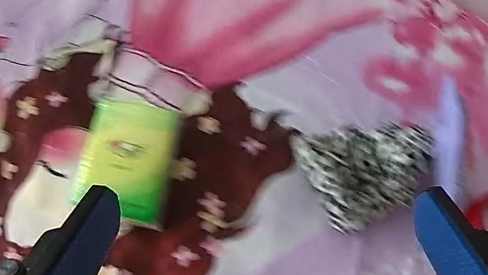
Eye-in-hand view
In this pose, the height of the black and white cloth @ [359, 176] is 4.9 cm.
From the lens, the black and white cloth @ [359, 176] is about 18.9 cm away.
